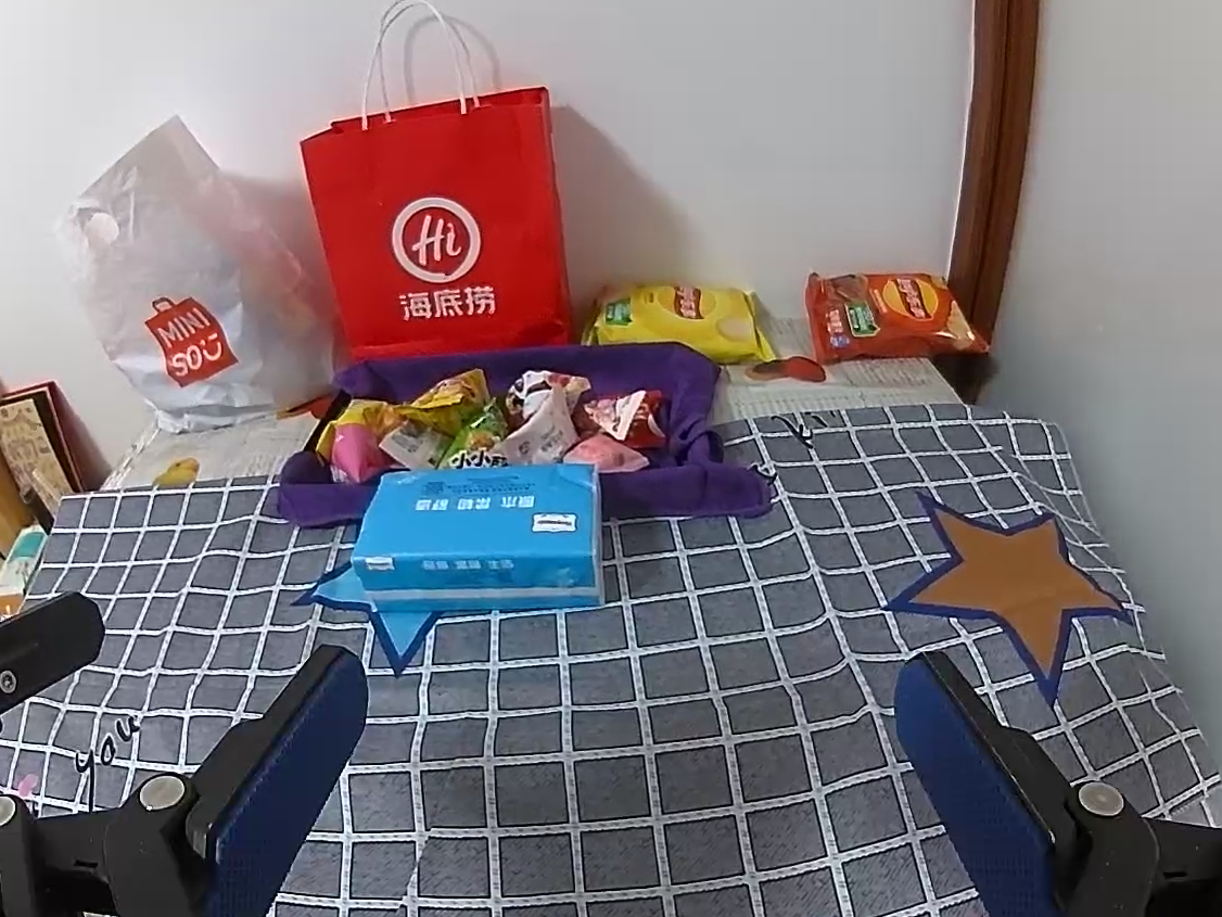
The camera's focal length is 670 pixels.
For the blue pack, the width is 93 millimeters.
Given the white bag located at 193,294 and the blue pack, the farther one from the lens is the white bag.
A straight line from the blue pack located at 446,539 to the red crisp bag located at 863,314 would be 492 millimeters long.
